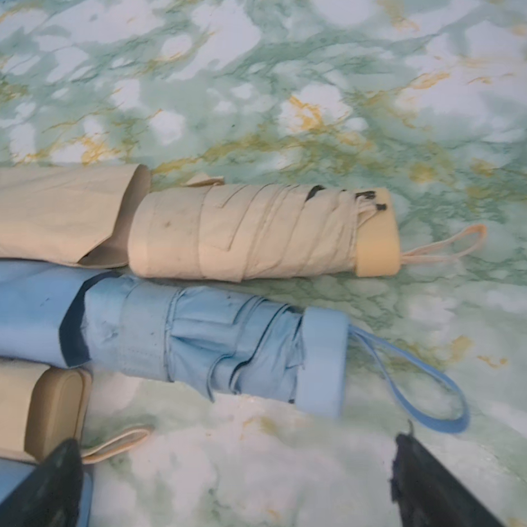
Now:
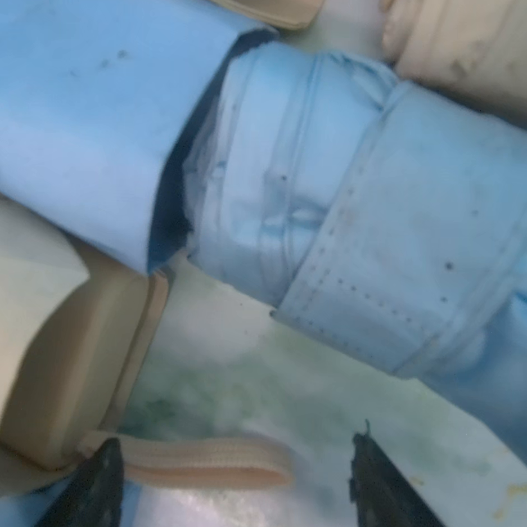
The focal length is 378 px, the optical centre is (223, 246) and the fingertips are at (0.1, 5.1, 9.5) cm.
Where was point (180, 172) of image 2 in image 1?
[78, 330]
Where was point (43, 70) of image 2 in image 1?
[22, 312]
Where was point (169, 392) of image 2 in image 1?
[100, 431]
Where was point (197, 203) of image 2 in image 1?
[86, 339]
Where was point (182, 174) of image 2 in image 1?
[80, 331]
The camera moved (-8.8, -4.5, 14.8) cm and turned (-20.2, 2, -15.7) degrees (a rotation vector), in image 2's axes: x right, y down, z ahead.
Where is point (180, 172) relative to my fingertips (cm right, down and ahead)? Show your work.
In image 1: (78, 330)
Lens distortion: small
Without the rotation = (78, 330) rotated by (20.2, -2, 15.7) degrees = (63, 152)
Shift in x = 63 − 180 = -117 px
Pixels from centre = 63 − 223 = -160 px
Depth = (focal length × move right − pixels from centre × move ahead) / shift = (378 × (-8.8) − (-160) × 14.8) / (-117) = (-3326.4 − (-2368)) / (-117) = -958.4 / (-117) = 8.2 cm
Right of the camera = (x − centre x) × depth / focal length = (180 − 223) × 8.2 / 378 = -0.9 cm
Down from the camera = (y − centre y) × depth / focal length = (172 − 246) × 8.2 / 378 = -1.6 cm
Offset = (right, down, depth) − fingertips = (-0.9, -1.6, 8.2) − (0.1, 5.1, 9.5) = (-1.0, -6.7, -1.3) cm
Between the fingers? no
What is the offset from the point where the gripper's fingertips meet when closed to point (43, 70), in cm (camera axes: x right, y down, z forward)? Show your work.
In image 1: (22, 312)
Lens distortion: small, but non-square pixels can throw off triangulation
Estimated depth ≈ 7.6 cm
Right of the camera ≈ -3.6 cm
Down from the camera ≈ -3.3 cm
Offset = (right, down, depth) − fingertips = (-3.6, -3.3, 7.6) − (0.1, 5.1, 9.5) = (-3.7, -8.4, -1.9) cm
Between the fingers? no
